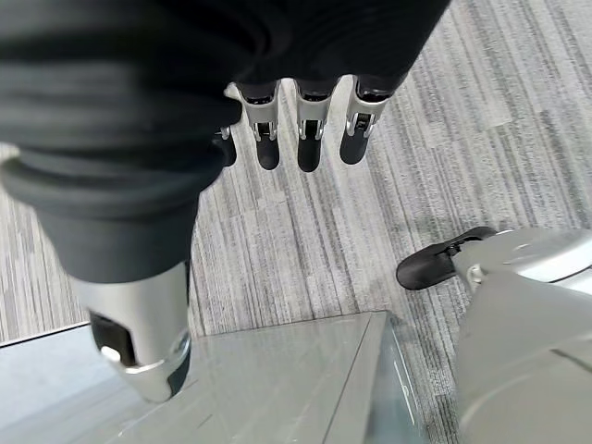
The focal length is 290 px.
Hey, which is nearer the camera, pixel (562, 62) or pixel (301, 62)?
Pixel (301, 62)
Pixel (562, 62) is how far from pixel (353, 36)? [inches]
About 26.5 inches
pixel (526, 321) vs pixel (353, 36), which is further away
Pixel (526, 321)
